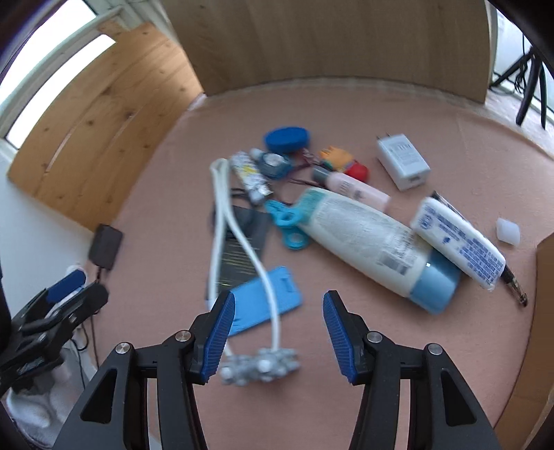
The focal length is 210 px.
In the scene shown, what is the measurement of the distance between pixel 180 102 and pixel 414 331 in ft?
1.803

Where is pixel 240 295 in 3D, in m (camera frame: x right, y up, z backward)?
(-0.033, -0.049, -0.179)

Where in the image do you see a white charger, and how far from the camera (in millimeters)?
(403, 161), 159 millimeters

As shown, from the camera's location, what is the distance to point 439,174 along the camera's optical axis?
0.163 metres

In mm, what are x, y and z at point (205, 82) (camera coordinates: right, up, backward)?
(-153, 330, -342)

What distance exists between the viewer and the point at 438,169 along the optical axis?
16.5 cm

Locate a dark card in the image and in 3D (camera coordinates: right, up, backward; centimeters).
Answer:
[239,251], at (-3.7, -1.2, -20.1)

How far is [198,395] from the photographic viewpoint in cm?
15.9

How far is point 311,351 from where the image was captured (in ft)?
0.489

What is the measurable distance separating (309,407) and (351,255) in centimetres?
12.8

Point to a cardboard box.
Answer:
[544, 277]

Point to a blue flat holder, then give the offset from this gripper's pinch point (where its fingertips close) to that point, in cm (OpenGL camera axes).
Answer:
(265, 305), offset (-1.2, -1.8, -4.0)

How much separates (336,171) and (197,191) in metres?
0.171

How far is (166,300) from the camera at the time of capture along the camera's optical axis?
0.210 metres

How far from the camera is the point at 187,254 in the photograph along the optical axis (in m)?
0.222

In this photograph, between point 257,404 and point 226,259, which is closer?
point 257,404

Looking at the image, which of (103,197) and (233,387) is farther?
(103,197)

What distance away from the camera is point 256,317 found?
0.168 meters

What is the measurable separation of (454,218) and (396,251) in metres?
0.048

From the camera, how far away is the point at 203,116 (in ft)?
1.120

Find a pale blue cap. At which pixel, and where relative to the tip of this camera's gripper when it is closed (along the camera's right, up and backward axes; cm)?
[435, 282], offset (10.4, 0.7, 1.6)

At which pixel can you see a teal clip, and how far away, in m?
(287, 222), 0.175 m
